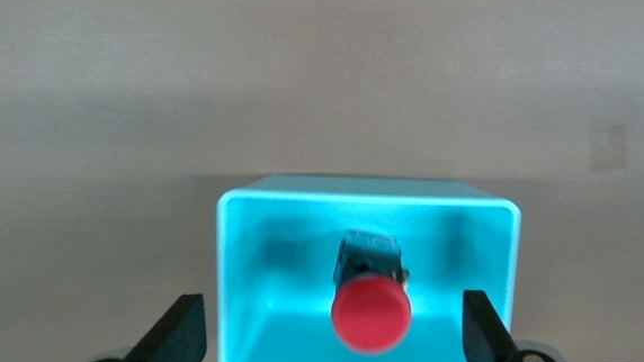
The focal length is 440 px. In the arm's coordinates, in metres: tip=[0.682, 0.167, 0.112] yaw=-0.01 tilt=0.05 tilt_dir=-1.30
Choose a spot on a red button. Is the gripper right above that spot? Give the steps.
Red button: at (372, 313)
Spot straight below the gripper: (345, 205)
Offset right in the image ≈ 0.013 m
Offset up in the image ≈ -0.026 m
Image right, in the arm's axes = (cos(yaw), sin(yaw)) = (cos(-0.01), sin(-0.01)) = (1.000, -0.010)
Image up, in the arm's axes = (-sin(yaw), cos(yaw)) = (0.010, 1.000)
Move = offset right * image right + offset up * image up = 0.013 * (1.000, -0.010) + (-0.026) * (0.010, 1.000) = (0.013, -0.026) m
Goal = tip + move = (0.682, 0.167) + (0.013, -0.026) = (0.695, 0.141) m
Distance to move = sqrt(0.013^2 + (-0.026)^2) = 0.029 m
Lined up (within 0.02 m)? 0.029 >= 0.02, so no
